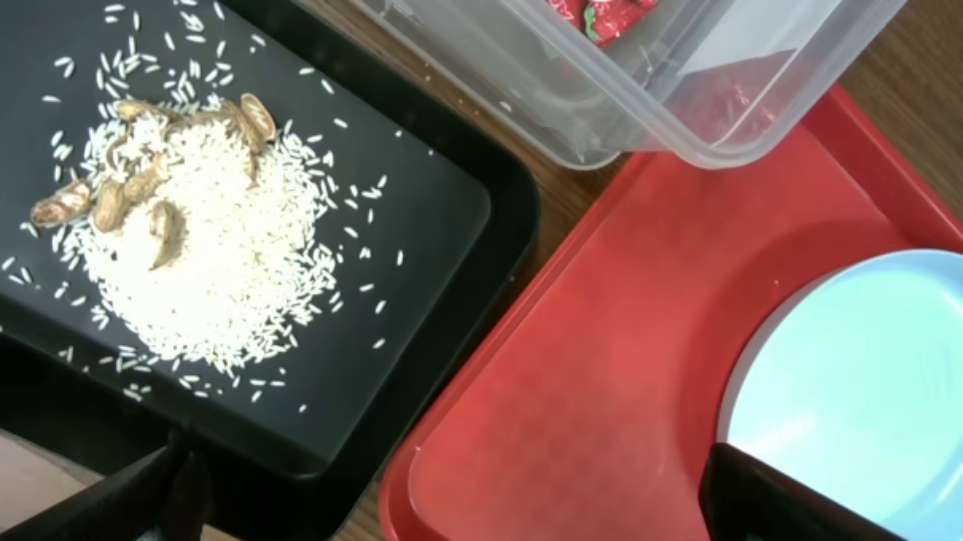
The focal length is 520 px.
Looking at the image, is the black tray at <296, 462> situated on the gripper's left or right? Answer: left
How far forward along the gripper's axis does the black tray at <296, 462> sit relative to the gripper's fingertips? Answer in centimetres. Answer: 11
